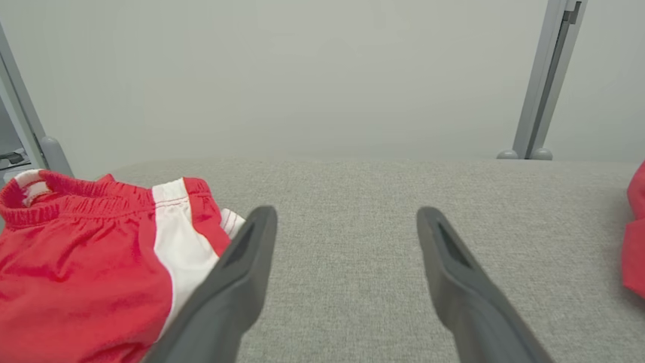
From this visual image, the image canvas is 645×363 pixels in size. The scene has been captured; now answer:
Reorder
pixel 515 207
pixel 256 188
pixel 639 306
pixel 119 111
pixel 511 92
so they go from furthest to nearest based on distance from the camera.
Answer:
pixel 119 111 → pixel 511 92 → pixel 256 188 → pixel 515 207 → pixel 639 306

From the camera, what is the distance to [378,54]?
636mm

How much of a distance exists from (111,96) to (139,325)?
69.3 centimetres

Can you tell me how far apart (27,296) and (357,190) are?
0.809 feet

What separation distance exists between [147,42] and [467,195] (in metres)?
0.637

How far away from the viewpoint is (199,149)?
0.789 meters

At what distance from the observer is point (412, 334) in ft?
0.670

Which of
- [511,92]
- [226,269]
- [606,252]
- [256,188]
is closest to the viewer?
[226,269]

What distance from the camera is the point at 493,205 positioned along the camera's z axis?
0.310 meters

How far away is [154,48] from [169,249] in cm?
58.0

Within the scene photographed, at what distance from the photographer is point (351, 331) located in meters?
0.210

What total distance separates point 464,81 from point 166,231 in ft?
1.846

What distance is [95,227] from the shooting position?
0.836 feet

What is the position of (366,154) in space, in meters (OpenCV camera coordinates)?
(0.090, -0.054, 0.737)

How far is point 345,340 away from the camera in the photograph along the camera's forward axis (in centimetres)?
20.5

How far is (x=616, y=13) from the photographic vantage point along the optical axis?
54.9 centimetres

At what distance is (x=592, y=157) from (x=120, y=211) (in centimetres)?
79.0

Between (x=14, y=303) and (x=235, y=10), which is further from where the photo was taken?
(x=235, y=10)

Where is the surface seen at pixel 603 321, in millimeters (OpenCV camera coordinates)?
(167, 83, 197)

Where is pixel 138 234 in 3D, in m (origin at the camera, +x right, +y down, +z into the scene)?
(-0.117, 0.034, 0.243)

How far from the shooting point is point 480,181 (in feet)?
1.157

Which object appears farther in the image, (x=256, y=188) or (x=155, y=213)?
(x=256, y=188)

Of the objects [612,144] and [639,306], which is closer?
[639,306]
